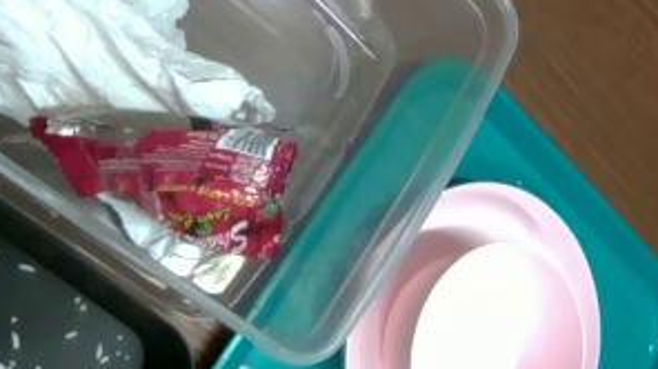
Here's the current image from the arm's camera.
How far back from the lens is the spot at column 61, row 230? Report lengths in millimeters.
Around 316 mm.

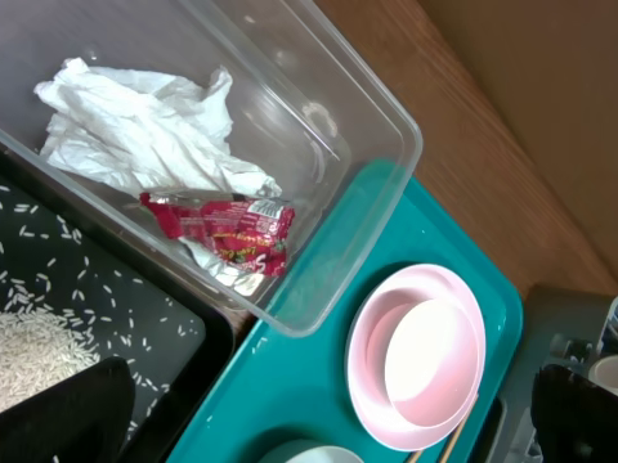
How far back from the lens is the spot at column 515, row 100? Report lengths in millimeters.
Around 498 mm.

